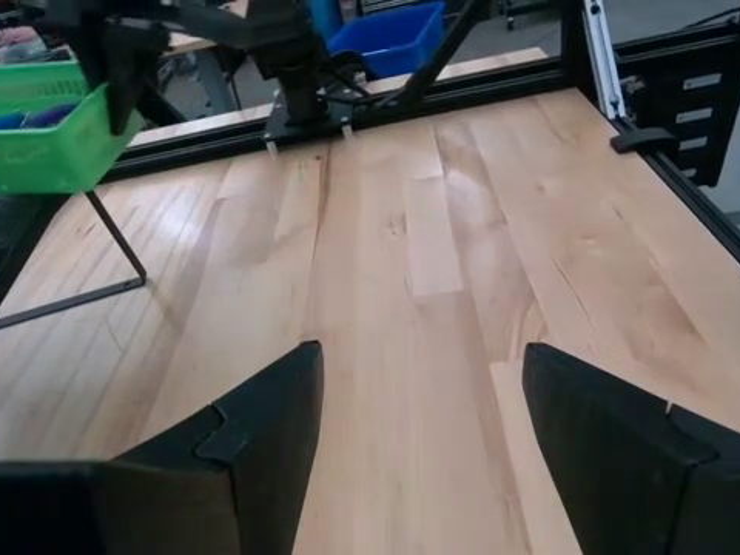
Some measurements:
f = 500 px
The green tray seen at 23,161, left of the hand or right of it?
left
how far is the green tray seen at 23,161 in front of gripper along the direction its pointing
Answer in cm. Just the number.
25
